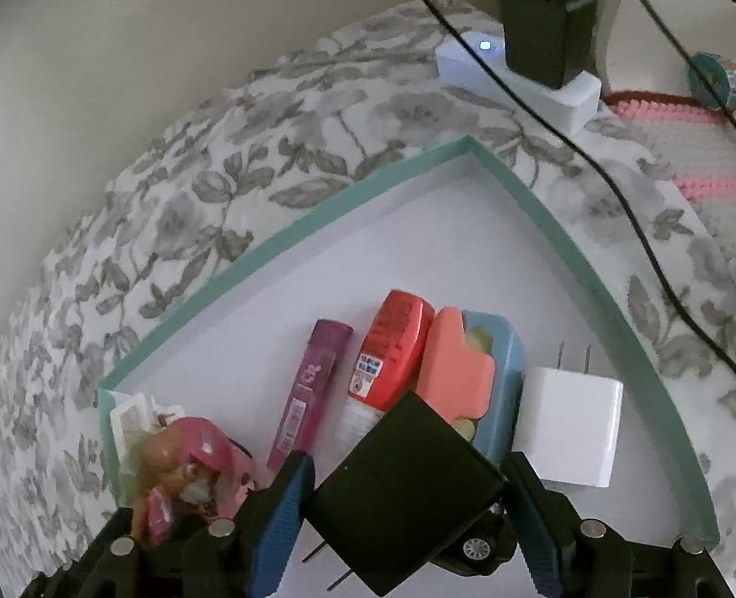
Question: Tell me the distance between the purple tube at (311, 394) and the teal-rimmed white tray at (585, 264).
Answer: 5.2 inches

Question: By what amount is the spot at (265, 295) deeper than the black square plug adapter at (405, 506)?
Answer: 4.6 inches

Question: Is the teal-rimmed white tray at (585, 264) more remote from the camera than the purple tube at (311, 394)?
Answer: no

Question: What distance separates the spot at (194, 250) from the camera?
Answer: 9.7 inches

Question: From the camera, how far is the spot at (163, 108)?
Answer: 14.7 inches

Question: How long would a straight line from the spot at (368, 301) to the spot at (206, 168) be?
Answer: 8.4 inches

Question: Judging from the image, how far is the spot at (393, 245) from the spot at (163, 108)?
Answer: 16.1 inches

